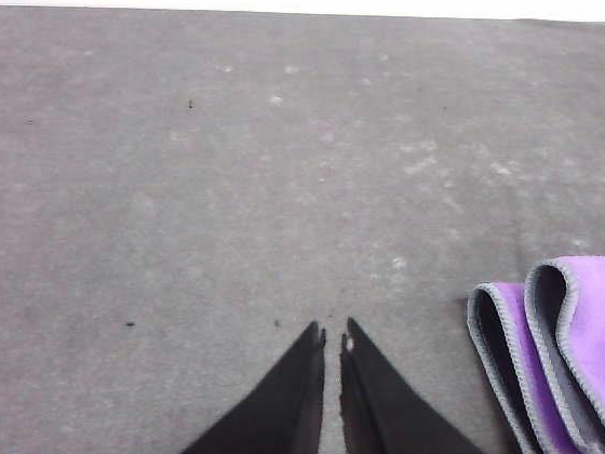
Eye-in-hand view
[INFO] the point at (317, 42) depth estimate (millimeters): 597
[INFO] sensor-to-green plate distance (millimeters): Not found.
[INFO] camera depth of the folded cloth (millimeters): 216
